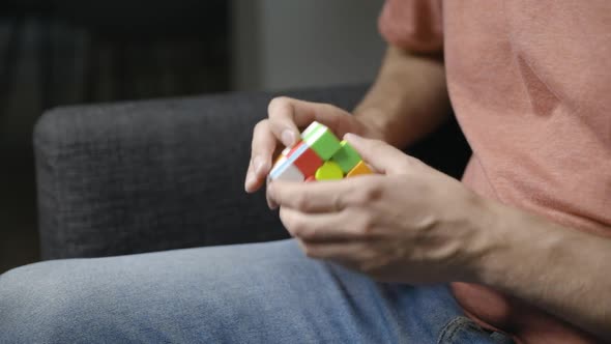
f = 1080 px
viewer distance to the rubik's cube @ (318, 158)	816 mm.
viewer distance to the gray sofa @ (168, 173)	1103 mm.
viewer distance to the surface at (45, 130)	1090 mm.
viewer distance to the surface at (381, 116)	1077 mm.
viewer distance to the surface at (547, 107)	890 mm.
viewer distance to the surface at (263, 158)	869 mm.
